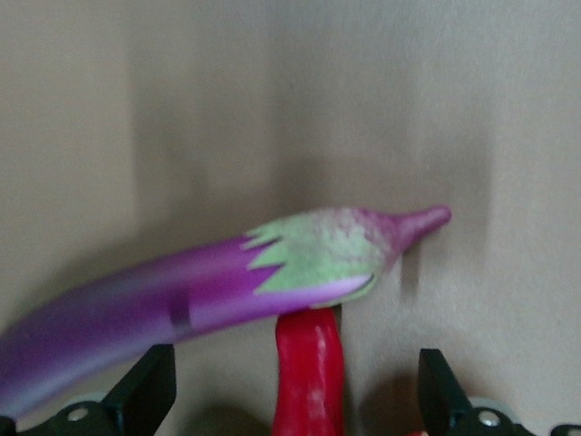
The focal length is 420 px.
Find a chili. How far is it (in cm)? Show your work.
Position in the image: (310, 404)
Edge pixels: (278, 388), (343, 388)
Size in the image = 343 − 278 = 65 px
True size ≈ 2.6 cm
Depth = focal length × true size ÷ size in the image = 420 × 2.6 ÷ 65 = 16.8 cm
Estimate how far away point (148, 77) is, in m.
0.182
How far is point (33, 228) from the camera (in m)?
0.205
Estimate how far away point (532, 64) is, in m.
0.158
